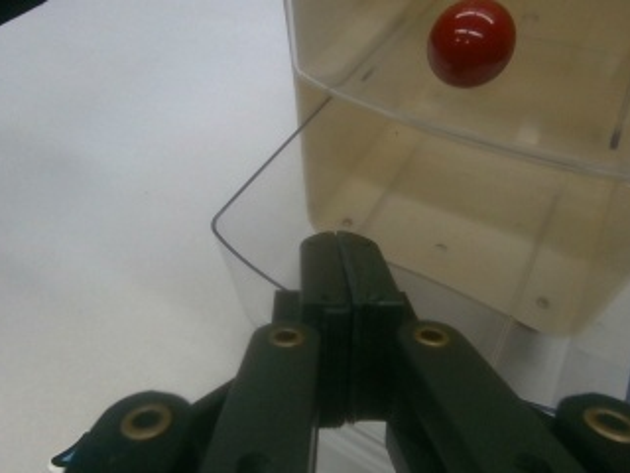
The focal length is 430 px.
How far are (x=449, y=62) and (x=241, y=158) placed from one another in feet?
0.661

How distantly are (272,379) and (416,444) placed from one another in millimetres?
25

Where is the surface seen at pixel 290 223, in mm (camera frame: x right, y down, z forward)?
(-14, -7, 240)

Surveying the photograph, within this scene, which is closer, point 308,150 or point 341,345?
point 341,345

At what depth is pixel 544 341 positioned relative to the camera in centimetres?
19.2

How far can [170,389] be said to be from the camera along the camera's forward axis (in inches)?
7.29

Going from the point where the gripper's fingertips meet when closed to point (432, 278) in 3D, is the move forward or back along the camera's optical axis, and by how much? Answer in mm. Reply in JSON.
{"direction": "forward", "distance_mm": 82}

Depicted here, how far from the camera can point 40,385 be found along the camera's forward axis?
0.188 metres

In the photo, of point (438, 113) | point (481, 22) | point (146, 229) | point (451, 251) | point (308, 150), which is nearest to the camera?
point (481, 22)

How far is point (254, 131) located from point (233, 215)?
0.076 metres

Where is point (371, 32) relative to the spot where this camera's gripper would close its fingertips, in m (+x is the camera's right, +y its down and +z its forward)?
(0.016, -0.082, 0.042)

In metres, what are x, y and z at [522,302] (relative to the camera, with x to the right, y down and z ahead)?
(0.088, 0.028, 0.185)

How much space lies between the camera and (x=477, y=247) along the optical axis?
0.669 ft

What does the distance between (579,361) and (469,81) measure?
152 mm

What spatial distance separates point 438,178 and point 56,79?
31.9cm

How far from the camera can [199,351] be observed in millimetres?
195

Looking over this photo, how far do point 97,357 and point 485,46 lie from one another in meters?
0.199

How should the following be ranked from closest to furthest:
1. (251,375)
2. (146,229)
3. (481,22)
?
(251,375) < (481,22) < (146,229)

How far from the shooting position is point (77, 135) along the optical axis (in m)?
0.297

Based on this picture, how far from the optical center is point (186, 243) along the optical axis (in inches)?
9.22

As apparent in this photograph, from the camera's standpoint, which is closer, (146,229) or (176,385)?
(176,385)

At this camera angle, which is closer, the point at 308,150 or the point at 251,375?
the point at 251,375

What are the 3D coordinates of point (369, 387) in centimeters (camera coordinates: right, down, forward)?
(1.0, 2.8, 8.1)

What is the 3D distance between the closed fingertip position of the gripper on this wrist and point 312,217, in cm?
9.5

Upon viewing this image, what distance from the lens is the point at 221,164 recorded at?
272mm

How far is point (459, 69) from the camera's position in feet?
0.290

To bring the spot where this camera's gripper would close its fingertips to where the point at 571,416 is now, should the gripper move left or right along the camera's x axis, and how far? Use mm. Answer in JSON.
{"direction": "right", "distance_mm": 30}
